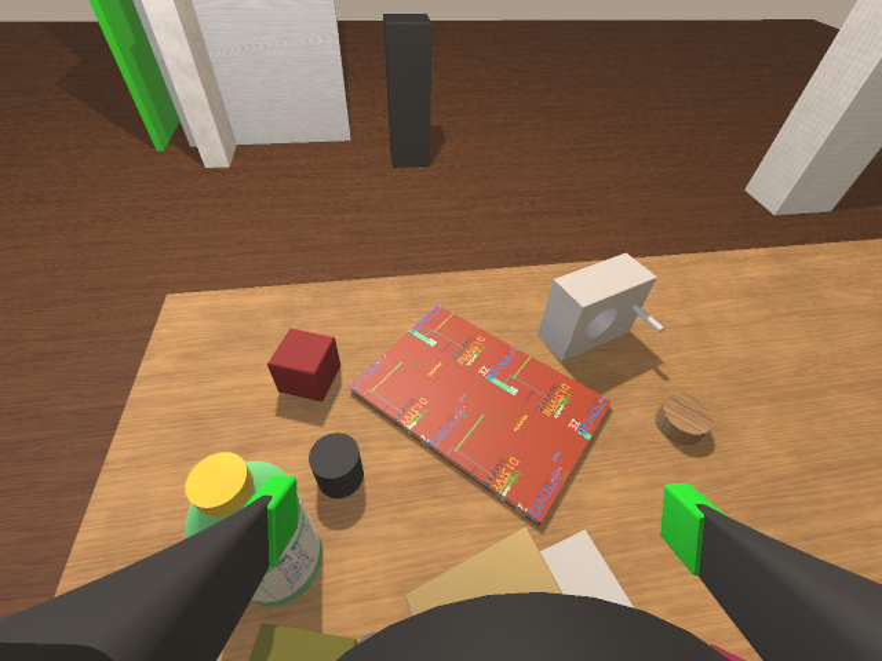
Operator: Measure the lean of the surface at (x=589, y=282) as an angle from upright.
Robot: 90°.
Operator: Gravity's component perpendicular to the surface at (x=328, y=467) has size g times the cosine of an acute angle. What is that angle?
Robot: 0°.
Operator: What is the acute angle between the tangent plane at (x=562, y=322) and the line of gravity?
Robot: 0°.
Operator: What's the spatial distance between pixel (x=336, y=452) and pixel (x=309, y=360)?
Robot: 96 millimeters.
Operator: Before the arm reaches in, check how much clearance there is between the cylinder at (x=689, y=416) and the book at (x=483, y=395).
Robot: 44 millimeters.
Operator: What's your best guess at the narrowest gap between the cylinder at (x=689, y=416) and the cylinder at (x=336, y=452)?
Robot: 279 millimeters.
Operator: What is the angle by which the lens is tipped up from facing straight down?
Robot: 42°.
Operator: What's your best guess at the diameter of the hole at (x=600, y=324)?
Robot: 41 millimeters.
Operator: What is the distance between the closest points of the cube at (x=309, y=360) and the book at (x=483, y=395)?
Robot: 20 millimeters.
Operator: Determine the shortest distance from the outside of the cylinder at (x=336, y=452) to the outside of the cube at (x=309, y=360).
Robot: 59 millimeters.
